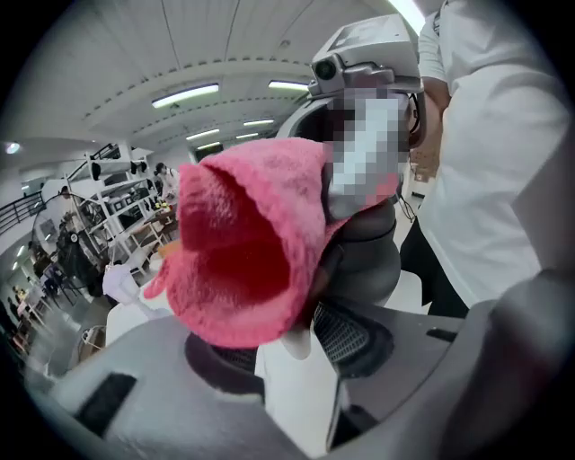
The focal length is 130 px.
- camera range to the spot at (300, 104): 3914 millimeters
